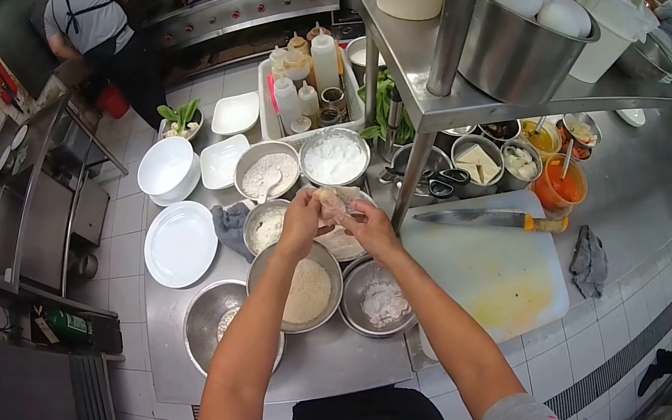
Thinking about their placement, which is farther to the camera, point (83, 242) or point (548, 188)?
point (83, 242)

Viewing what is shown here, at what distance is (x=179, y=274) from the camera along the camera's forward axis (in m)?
0.652

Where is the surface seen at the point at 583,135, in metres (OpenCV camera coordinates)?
(0.769, -0.228, 0.673)

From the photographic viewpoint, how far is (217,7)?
157.0 cm

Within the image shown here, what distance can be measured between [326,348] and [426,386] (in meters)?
0.992

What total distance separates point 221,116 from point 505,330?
0.932 meters

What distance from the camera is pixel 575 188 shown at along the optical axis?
633 millimetres

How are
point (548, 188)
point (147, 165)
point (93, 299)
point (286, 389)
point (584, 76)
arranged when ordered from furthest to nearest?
point (93, 299) > point (147, 165) > point (548, 188) > point (286, 389) > point (584, 76)

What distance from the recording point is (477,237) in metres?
0.637

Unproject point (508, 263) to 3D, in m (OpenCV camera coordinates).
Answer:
(0.394, 0.126, 0.597)

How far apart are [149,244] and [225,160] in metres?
0.318

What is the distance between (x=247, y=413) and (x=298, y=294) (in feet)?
0.950

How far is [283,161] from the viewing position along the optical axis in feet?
2.398

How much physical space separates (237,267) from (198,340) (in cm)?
20.7

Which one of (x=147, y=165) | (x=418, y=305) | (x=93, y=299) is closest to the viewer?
(x=418, y=305)

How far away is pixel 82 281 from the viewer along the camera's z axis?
147.9cm

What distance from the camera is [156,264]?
0.673 m

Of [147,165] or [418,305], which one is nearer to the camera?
[418,305]

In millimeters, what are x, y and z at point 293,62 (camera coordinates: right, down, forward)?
(-103, -350, 650)

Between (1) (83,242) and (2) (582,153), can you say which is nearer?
(2) (582,153)

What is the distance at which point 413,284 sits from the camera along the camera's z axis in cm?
44.4

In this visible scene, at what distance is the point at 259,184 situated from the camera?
0.695 meters

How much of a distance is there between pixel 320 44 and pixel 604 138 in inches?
41.30
